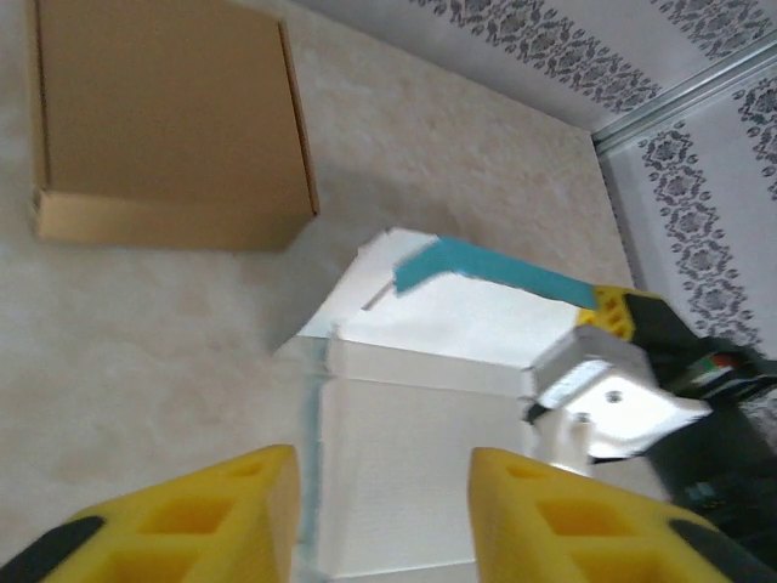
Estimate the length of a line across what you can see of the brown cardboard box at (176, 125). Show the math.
Actual size ≈ 15.2 cm
Opposite edges: (33, 125), (302, 125)
Size in the image = 302 - 33 = 269 px
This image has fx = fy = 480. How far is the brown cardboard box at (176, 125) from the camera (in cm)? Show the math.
Distance from the camera = focal length · actual size / size in the image = 480 · 15.2 / 269 = 27.1 cm
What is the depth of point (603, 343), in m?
0.225
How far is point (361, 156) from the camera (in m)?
0.423
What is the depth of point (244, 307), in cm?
31.6
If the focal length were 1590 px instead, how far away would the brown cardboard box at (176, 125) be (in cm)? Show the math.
Distance from the camera = focal length · actual size / size in the image = 1590 · 15.2 / 269 = 89.8 cm
